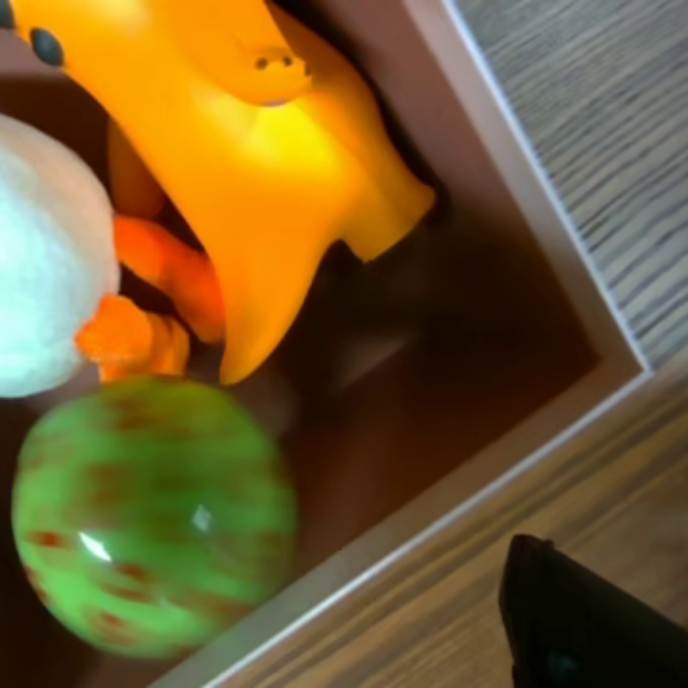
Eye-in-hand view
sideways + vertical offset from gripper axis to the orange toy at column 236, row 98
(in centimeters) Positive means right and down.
(-0.3, -6.1)
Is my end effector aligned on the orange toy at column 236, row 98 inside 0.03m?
No
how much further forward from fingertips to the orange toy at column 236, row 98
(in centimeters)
7.3
